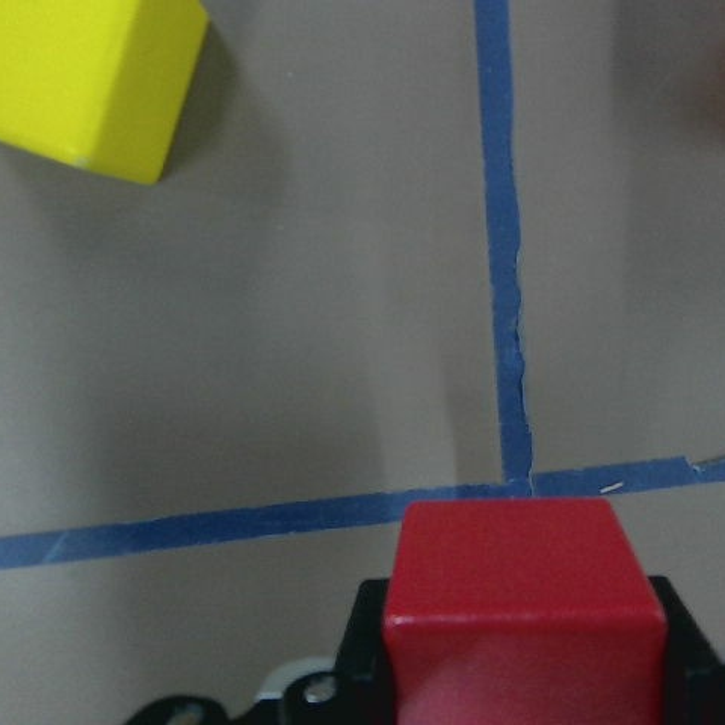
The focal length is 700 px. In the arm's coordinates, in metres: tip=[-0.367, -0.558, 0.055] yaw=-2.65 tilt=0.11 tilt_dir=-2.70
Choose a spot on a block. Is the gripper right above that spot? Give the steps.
Block: at (520, 591)
Where the gripper would land: (511, 616)
Gap right in the picture ~ -0.002 m
Gap up in the picture ~ 0.017 m
Picture right, in the arm's axes = (cos(yaw), sin(yaw)) = (cos(-2.65), sin(-2.65)) = (-0.882, -0.472)
Picture up, in the arm's axes = (-sin(yaw), cos(yaw)) = (0.472, -0.882)
Move = gap right * picture right + gap up * picture up = -0.002 * (-0.882, -0.472) + 0.017 * (0.472, -0.882) = (0.010, -0.014) m
Goal = tip + move = (-0.367, -0.558) + (0.010, -0.014) = (-0.357, -0.572) m
Distance to move = sqrt(0.010**2 + (-0.014)**2) = 0.017 m
Lined up (within 0.02 m)? 0.017 < 0.02, so yes
